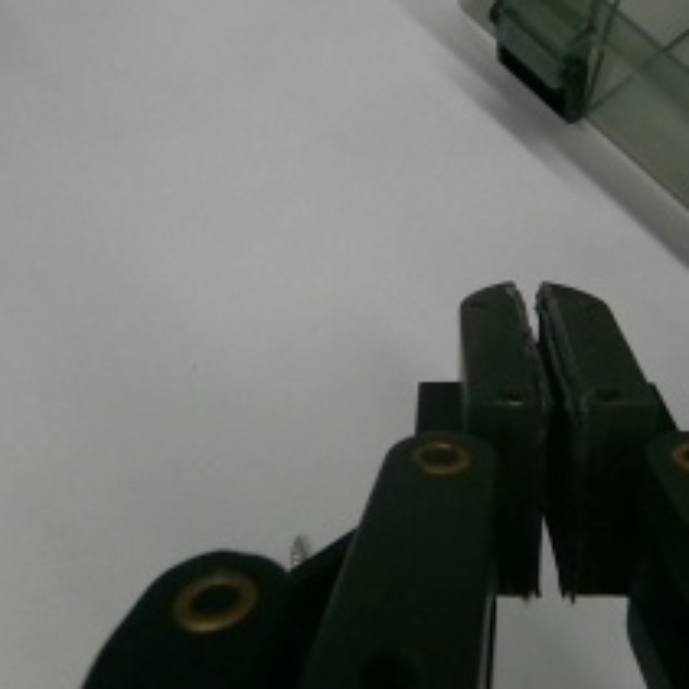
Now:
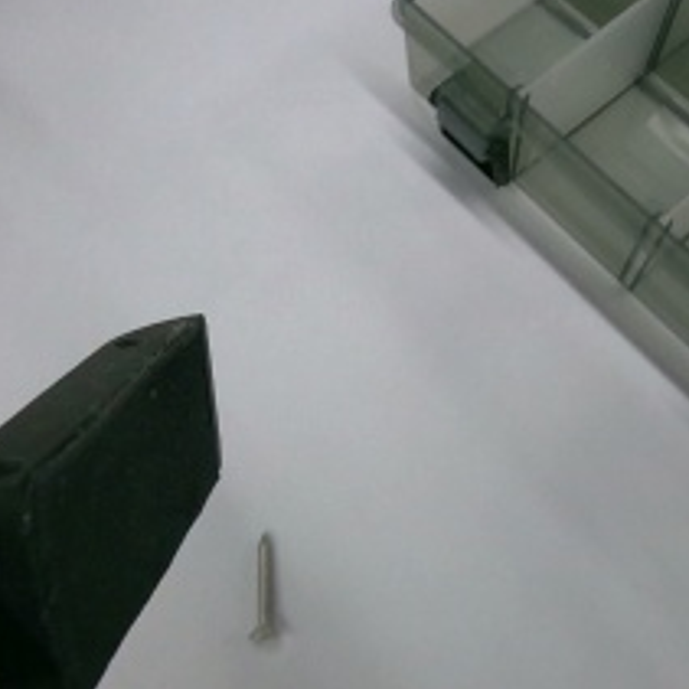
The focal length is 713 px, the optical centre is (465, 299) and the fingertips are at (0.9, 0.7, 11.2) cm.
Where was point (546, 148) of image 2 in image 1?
[640, 64]
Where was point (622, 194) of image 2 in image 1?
out of view
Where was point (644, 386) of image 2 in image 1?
out of view
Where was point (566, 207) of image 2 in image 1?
[654, 145]
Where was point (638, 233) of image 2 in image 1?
out of view
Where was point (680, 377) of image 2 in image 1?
out of view
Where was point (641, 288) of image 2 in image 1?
out of view
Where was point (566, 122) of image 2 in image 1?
[660, 35]
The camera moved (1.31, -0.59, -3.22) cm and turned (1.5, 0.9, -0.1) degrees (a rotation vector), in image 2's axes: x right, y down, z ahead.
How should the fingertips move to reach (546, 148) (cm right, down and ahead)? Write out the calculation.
In image 1: (640, 64)
Lens distortion: small
With the camera's turn undone = (640, 64) rotated by (-1.5, -0.9, 0.1) degrees = (627, 86)
Parallax in x = 627 - 546 = 81 px
Pixels from centre = 627 - 465 = 162 px
Depth = (focal length · move right - pixels from centre · move ahead) / parallax = (713 · 1.31 - 162 · (-3.22)) / 81 = (934.03 - (-521.64)) / 81 = 1455.67 / 81 = 18.0 cm
Right of the camera = (x - centre x) · depth / focal length = (546 - 465) · 18.0 / 713 = 2.0 cm
Down from the camera = (y - centre y) · depth / focal length = (148 - 299) · 18.0 / 713 = -3.8 cm
From the fingertips = (right, down, depth) - fingertips = (2.0, -3.8, 18.0) - (0.9, 0.7, 11.2) = (1.1, -4.5, 6.8) cm
If I closed now, would that point be between the fingertips? no
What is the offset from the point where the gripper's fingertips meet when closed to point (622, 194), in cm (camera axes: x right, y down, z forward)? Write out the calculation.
In image 1: out of view, so can't triangulate
Depth by eye ≈ 16.7 cm
Right of the camera = (x - centre x) · depth / focal length = (622 - 465) · 16.7 / 713 = 3.7 cm
Down from the camera = (y - centre y) · depth / focal length = (194 - 299) · 16.7 / 713 = -2.5 cm
From the fingertips = (right, down, depth) - fingertips = (3.7, -2.5, 16.7) - (0.9, 0.7, 11.2) = (2.8, -3.2, 5.5) cm
If I closed now, would that point be between the fingertips? no
